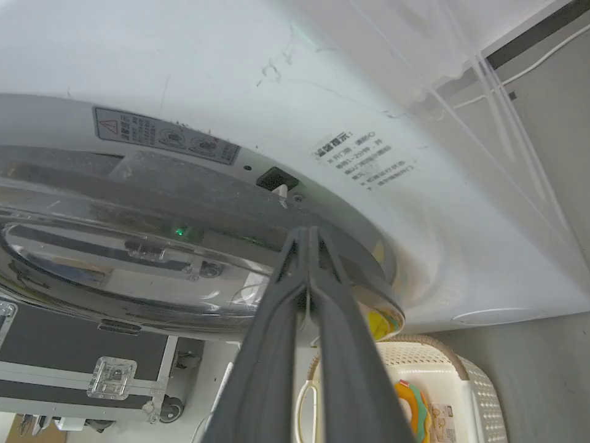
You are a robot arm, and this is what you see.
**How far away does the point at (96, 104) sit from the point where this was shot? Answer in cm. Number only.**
12.7

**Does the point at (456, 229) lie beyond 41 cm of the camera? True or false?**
False

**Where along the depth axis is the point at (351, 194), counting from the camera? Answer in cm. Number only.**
17.3

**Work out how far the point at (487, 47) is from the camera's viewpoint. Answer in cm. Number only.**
59.6

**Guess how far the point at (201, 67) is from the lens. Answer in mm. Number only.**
111

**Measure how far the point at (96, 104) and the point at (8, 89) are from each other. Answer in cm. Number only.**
3.7

